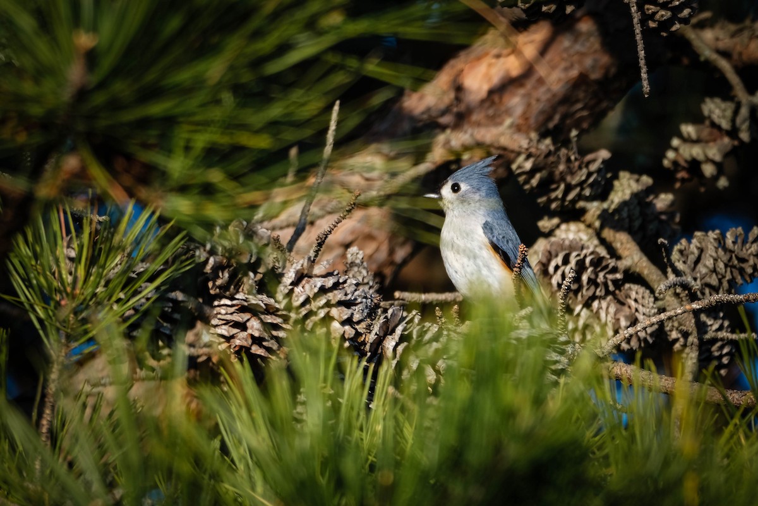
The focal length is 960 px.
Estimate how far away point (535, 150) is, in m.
0.60
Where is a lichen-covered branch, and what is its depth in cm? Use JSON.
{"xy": [428, 297], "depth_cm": 61.1}
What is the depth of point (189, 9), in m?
0.43
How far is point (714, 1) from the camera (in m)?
0.70
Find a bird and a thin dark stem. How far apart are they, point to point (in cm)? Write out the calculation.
Bird: at (479, 235), depth ≈ 67.3 cm
Thin dark stem: at (317, 181), depth ≈ 49.5 cm
Offset across the image ≈ 10.5 cm
Depth offset = 67.3 - 49.5 = 17.8 cm
Total distance = sqrt(offset across the image^2 + depth offset^2) = sqrt(10.5^2 + 17.8^2) = 20.7 cm
